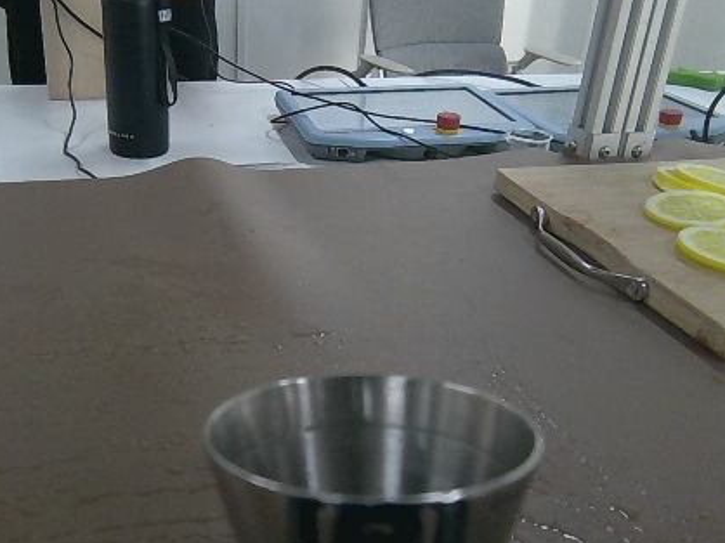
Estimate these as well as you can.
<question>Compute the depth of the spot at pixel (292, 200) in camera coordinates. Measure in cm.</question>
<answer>I'd estimate 56.5 centimeters.</answer>
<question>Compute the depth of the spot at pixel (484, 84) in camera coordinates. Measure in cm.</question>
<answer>I'd estimate 129.6 centimeters.</answer>
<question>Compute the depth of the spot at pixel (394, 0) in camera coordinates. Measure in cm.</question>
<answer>I'd estimate 220.5 centimeters.</answer>
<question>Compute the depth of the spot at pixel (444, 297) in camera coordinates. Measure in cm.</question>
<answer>I'd estimate 45.5 centimeters.</answer>
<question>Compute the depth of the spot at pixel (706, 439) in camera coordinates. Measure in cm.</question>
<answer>I'd estimate 36.1 centimeters.</answer>
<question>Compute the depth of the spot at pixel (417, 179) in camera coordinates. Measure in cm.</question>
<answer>I'd estimate 62.2 centimeters.</answer>
